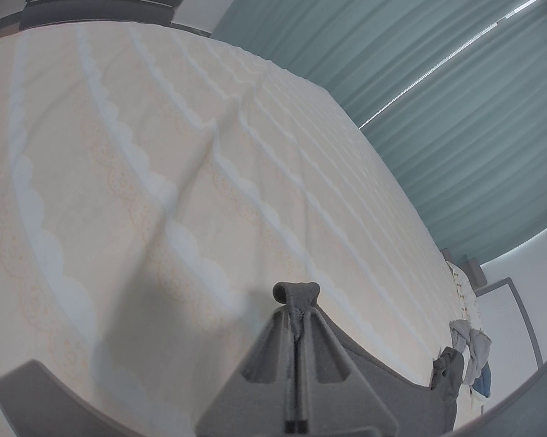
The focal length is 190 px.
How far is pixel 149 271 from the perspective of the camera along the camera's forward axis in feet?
0.31

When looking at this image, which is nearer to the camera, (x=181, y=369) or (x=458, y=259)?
(x=181, y=369)

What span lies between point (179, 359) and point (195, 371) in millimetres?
11

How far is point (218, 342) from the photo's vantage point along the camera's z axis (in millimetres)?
98

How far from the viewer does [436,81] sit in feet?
2.54

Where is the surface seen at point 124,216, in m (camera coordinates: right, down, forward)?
(-0.090, 0.000, 0.098)

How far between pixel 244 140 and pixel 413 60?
57.00 inches

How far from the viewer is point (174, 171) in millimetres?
134

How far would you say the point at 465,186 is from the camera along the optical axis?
0.96 meters

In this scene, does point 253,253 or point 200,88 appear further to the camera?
point 200,88

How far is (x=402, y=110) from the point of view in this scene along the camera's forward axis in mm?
983

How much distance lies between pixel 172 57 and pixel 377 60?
138.2 centimetres

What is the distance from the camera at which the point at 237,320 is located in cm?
11.1

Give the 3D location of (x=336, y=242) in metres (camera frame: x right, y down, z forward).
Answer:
(0.077, 0.029, 0.221)

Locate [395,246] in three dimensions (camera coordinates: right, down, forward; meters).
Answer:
(0.268, 0.064, 0.362)

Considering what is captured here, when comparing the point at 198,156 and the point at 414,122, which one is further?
the point at 414,122

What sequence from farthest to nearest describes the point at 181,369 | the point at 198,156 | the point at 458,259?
1. the point at 458,259
2. the point at 198,156
3. the point at 181,369

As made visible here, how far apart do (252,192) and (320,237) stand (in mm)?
90

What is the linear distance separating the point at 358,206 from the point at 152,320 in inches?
12.92

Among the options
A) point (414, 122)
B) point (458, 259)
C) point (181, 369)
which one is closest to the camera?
point (181, 369)

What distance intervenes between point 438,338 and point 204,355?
539mm

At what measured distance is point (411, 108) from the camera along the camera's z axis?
0.94 meters

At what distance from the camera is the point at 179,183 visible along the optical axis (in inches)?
5.12
